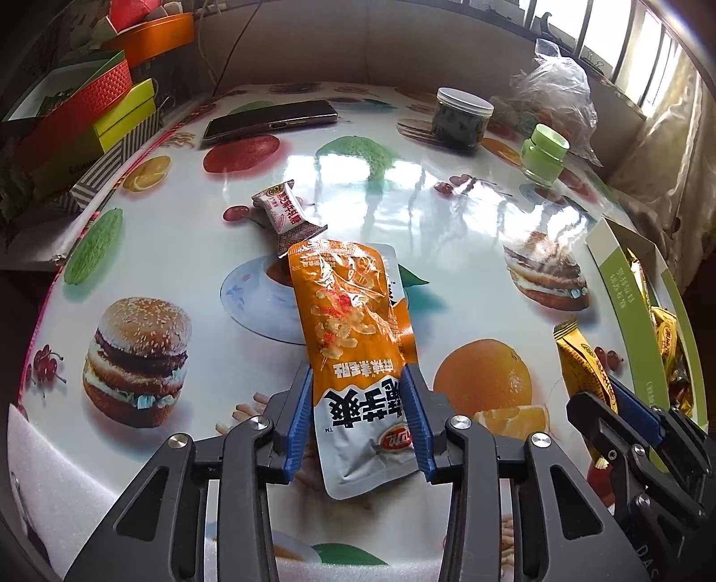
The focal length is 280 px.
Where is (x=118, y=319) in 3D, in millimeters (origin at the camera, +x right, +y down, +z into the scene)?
(-160, 13, 135)

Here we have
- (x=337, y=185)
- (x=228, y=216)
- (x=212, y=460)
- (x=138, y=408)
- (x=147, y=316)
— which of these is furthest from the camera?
(x=337, y=185)

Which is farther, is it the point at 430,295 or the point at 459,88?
the point at 459,88

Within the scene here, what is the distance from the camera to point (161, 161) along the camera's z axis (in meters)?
0.232

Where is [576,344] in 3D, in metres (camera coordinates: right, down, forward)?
(0.109, 0.022, 0.102)

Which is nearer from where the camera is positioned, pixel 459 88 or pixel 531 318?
pixel 531 318

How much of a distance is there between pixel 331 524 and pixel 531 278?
0.664 feet

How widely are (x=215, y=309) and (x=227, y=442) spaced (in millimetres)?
99

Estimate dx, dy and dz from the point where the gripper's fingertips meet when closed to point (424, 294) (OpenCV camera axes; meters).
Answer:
(0.041, -0.039, 0.030)

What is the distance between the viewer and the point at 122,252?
162 mm

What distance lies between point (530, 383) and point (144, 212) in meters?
0.328

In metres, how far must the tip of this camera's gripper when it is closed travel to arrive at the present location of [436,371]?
0.043

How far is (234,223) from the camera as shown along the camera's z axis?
18.2cm

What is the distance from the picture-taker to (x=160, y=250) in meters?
0.166

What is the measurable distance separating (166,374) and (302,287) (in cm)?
9.4

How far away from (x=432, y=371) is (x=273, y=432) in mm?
91

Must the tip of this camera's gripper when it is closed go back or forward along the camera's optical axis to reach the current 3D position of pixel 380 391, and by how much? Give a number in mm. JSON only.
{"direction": "back", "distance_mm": 25}

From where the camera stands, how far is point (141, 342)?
0.427 feet

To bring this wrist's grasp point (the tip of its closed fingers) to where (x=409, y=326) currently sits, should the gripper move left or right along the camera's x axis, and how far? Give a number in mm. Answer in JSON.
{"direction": "right", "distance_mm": 28}

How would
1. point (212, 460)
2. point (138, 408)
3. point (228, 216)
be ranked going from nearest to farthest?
point (212, 460) < point (138, 408) < point (228, 216)

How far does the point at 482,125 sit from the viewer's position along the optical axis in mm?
254

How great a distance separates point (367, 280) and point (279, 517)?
122mm

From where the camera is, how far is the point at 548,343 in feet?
0.488

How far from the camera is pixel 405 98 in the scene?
36.1 centimetres

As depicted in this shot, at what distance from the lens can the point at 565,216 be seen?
0.229 metres

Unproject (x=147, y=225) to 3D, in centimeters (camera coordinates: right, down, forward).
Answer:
(-17.6, -6.4, 17.8)
